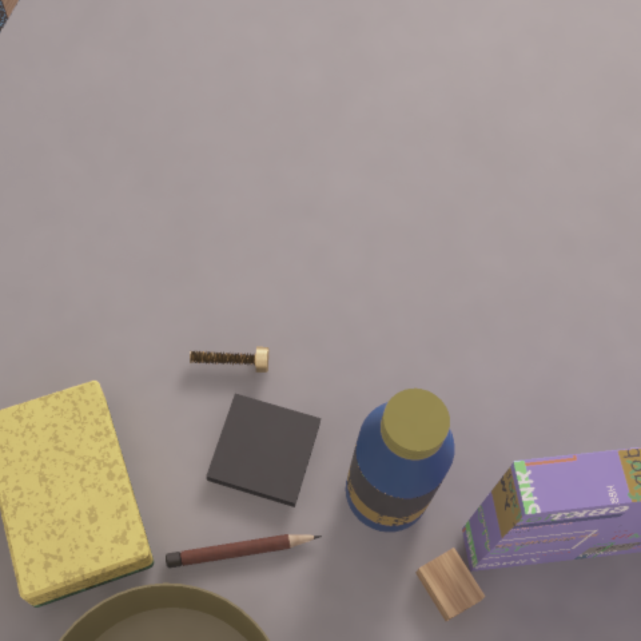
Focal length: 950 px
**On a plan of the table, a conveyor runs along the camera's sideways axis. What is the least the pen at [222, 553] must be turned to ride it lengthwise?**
11°

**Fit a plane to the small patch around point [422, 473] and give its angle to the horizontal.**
66°

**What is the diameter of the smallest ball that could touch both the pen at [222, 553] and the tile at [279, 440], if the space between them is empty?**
0.6 in

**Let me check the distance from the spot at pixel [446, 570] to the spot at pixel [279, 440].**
4.5 in

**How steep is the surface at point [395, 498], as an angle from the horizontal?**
90°

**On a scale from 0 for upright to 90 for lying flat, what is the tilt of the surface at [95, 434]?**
90°

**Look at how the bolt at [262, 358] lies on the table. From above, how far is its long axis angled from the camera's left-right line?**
1°

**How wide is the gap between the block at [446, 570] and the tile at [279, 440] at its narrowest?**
2.9 in

